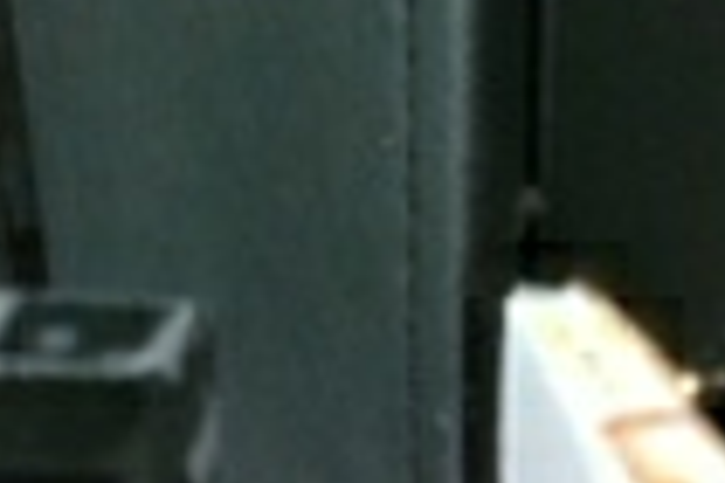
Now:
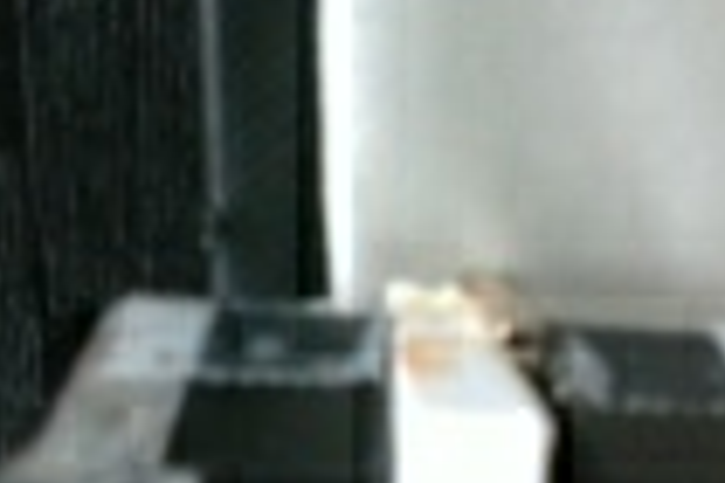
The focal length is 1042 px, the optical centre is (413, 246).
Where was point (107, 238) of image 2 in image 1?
out of view
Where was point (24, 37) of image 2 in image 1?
out of view
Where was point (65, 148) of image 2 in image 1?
out of view
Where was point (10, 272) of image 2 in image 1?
out of view
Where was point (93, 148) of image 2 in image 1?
out of view
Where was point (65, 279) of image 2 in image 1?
out of view
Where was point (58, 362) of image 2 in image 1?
out of view
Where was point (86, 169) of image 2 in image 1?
out of view
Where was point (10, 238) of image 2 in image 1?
out of view
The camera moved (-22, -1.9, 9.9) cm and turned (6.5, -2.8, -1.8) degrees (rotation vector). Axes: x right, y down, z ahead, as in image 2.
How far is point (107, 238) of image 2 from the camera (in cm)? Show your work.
Same point in image 1: out of view, so can't triangulate
Depth ≈ 17.9 cm
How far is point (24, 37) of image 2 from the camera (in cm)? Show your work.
Same point in image 1: out of view, so can't triangulate
Depth ≈ 16.7 cm
